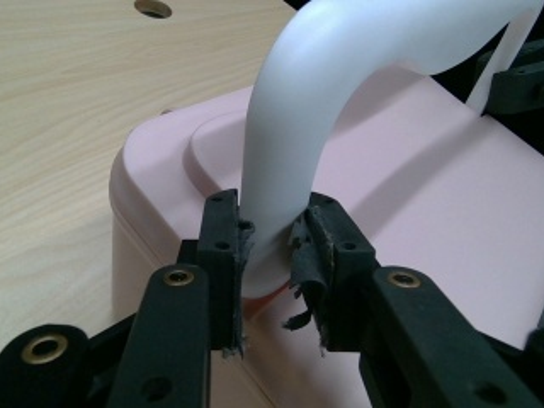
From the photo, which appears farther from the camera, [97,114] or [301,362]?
[97,114]

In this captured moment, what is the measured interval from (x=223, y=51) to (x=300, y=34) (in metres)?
0.428

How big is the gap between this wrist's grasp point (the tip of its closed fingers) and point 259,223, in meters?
0.018

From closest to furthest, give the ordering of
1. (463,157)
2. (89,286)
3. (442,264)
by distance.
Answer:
(442,264)
(463,157)
(89,286)

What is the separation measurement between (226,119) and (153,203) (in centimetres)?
5.6

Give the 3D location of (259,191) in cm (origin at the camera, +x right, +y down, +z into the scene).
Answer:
(-0.3, -0.3, 9.1)

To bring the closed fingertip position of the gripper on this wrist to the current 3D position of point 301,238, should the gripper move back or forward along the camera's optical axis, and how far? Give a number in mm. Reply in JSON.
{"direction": "back", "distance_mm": 23}

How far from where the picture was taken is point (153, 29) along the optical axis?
1.462ft

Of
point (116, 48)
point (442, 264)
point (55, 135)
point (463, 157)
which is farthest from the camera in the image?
point (116, 48)

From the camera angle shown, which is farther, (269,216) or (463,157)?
(463,157)

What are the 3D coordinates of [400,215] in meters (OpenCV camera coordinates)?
(0.055, 0.005, 0.166)

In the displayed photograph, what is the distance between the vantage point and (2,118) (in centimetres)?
28.8

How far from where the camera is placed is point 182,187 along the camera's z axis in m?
0.144

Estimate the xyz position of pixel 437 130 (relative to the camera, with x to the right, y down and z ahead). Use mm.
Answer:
(91, -41, 212)

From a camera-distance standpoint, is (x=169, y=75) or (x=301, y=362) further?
(x=169, y=75)

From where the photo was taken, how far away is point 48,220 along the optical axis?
0.250 m

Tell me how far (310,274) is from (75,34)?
0.431 meters

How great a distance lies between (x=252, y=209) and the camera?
95mm

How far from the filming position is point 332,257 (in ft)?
0.259

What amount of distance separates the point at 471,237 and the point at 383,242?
0.054 m

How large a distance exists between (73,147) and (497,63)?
0.302 m

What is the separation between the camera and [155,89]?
0.378 meters

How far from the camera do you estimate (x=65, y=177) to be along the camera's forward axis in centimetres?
27.6

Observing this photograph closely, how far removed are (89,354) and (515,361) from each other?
72 millimetres

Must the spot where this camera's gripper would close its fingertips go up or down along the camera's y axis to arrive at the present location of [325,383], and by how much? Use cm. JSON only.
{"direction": "down", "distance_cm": 3.3}

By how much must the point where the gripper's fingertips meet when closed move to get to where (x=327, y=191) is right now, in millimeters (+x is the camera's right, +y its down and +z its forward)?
(25, -13, 49)

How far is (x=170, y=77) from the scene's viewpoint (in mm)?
400
